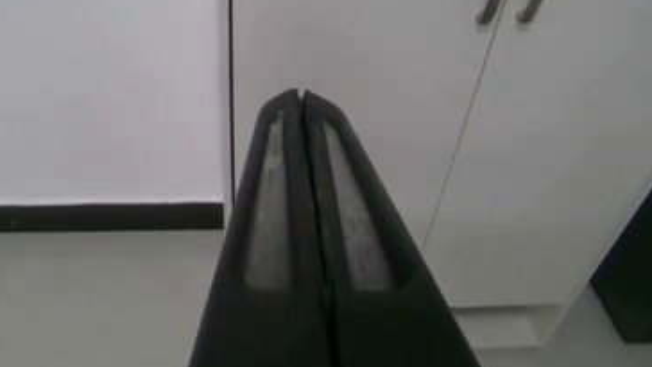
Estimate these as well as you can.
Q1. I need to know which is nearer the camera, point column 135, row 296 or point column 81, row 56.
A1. Point column 81, row 56 is closer to the camera.

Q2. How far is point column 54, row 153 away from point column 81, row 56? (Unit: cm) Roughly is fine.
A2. I get 22 centimeters.

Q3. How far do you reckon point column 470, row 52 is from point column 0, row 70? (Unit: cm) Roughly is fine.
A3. Just about 68 centimeters.

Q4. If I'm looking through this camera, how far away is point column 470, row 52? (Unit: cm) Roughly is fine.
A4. It's 58 centimeters away.

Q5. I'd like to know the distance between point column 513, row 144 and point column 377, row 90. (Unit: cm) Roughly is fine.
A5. Around 19 centimeters, point to point.

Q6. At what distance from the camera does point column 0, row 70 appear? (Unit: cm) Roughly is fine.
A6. I'd estimate 83 centimeters.

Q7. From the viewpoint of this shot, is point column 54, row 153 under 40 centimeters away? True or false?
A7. false

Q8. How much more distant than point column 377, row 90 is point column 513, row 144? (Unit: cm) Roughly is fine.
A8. Point column 513, row 144 is 10 centimeters farther back.

